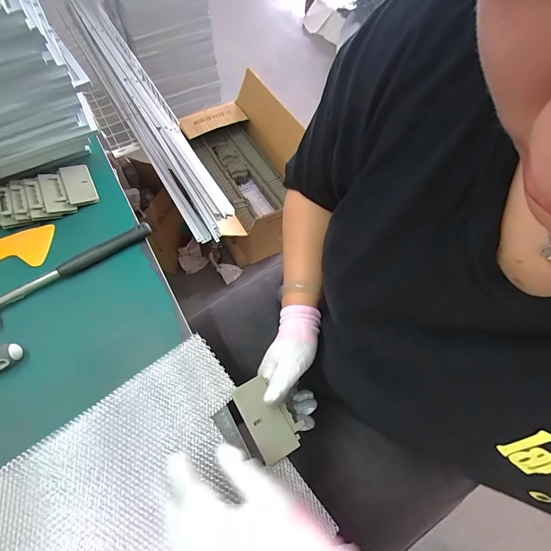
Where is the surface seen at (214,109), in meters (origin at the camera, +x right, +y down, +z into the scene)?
(-0.237, -0.632, 1.196)

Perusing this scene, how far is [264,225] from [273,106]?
0.479m

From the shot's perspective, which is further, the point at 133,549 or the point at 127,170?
the point at 127,170

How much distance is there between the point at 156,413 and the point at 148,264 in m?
0.201

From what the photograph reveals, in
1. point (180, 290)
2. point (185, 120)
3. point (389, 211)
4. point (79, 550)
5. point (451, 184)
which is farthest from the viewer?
point (180, 290)

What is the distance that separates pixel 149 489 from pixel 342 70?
0.426 meters

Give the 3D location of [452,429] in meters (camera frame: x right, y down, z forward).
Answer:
(0.119, 0.104, 0.217)

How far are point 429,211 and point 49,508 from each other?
436mm

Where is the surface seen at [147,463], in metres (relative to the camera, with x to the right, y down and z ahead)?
(-0.134, 0.196, 0.321)

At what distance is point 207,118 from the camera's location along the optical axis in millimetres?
1152

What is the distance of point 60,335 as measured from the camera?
0.387m

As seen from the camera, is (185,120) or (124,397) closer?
(124,397)

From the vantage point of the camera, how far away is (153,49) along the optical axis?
133.7 centimetres

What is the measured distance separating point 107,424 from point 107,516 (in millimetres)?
84

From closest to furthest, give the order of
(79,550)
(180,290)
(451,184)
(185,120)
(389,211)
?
(451,184), (389,211), (79,550), (185,120), (180,290)

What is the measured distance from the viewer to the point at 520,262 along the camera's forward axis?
21.4cm

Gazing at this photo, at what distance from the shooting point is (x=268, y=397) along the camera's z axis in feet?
1.118

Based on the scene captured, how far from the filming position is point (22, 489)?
30.3 cm

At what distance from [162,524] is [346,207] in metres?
0.347

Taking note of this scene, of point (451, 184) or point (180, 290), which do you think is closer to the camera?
point (451, 184)

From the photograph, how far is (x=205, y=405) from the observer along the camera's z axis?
0.353 meters

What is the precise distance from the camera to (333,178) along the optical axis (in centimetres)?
32.3

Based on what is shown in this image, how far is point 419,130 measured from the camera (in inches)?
8.73
